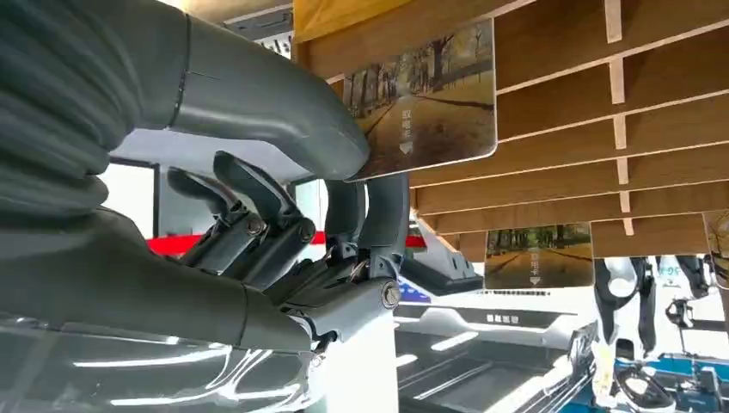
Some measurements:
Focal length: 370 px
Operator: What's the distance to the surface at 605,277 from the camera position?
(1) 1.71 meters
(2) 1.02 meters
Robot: 1
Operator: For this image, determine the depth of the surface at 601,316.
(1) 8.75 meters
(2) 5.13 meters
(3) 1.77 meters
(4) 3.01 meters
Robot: 3
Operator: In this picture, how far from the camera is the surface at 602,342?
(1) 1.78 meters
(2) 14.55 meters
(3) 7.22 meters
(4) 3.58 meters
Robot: 1
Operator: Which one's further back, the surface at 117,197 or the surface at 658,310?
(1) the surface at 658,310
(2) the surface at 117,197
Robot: 2
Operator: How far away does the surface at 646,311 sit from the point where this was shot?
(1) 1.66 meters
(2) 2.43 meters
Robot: 1
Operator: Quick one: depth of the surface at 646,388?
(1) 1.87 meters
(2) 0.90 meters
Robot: 1
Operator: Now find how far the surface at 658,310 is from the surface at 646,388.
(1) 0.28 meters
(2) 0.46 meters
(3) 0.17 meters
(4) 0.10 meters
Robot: 2
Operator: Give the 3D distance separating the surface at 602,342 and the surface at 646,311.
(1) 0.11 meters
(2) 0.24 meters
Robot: 2
